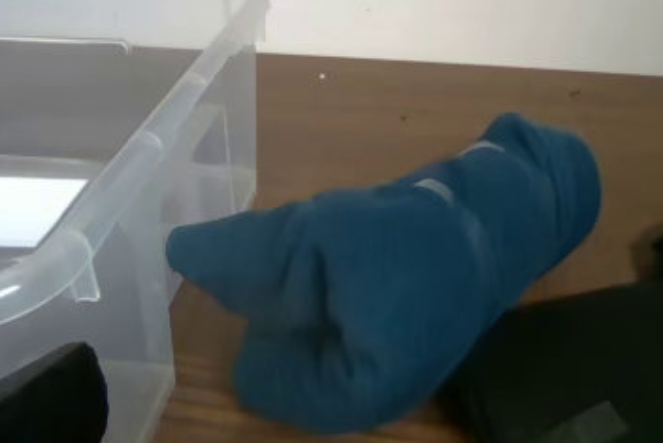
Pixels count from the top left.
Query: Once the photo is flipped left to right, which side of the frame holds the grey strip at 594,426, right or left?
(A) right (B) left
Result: (B)
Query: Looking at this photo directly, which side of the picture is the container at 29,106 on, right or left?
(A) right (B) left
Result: (B)
